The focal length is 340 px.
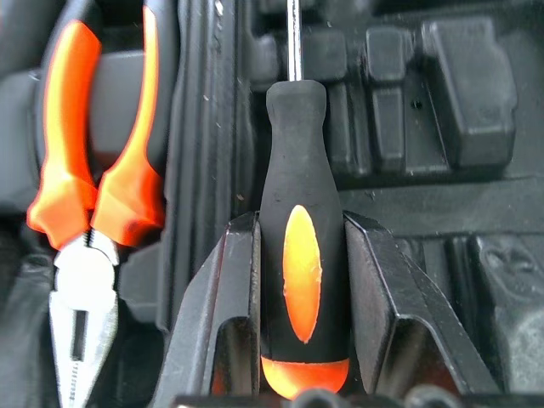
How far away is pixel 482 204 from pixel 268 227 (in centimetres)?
7.5

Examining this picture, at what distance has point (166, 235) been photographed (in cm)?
10.3

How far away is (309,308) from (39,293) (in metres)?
0.092

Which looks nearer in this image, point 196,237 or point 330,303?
point 330,303

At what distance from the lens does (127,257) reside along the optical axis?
109mm

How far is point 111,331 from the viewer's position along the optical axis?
102 millimetres

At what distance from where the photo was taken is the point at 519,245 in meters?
0.097

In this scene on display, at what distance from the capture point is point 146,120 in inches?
4.54

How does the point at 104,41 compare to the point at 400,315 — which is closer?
the point at 400,315

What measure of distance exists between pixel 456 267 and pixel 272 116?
7.0 centimetres

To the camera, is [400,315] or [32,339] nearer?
[400,315]

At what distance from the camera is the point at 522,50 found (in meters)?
0.121

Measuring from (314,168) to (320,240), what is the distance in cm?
1.8

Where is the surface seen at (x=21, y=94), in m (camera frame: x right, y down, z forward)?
(-0.096, -0.042, 0.127)

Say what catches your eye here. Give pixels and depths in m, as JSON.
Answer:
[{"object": "screwdriver", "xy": [298, 162], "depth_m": 0.084}]

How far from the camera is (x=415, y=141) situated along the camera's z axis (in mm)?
107

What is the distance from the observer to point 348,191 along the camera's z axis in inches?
4.44

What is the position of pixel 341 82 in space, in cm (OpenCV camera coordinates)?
(2.3, -4.1, 11.2)
